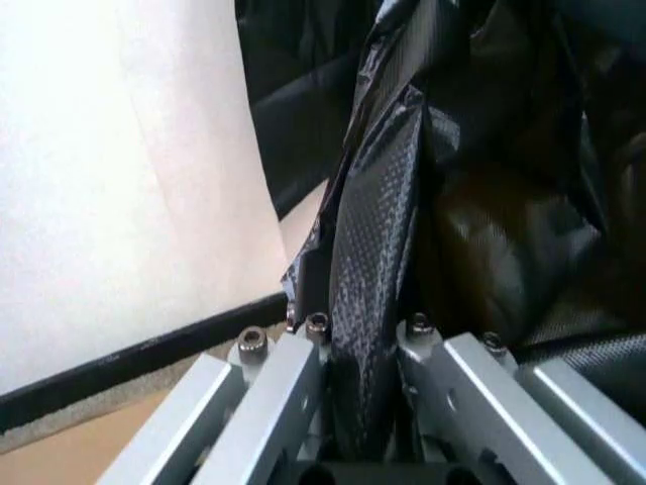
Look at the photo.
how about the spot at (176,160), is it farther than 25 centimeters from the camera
Yes.
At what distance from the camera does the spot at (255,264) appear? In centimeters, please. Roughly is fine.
Roughly 52 centimeters.
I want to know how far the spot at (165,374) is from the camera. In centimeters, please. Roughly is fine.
Roughly 54 centimeters.
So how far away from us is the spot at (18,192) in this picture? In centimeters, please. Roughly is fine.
Roughly 37 centimeters.
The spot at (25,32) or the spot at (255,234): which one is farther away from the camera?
The spot at (255,234).
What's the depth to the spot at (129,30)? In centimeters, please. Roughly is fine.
Roughly 33 centimeters.
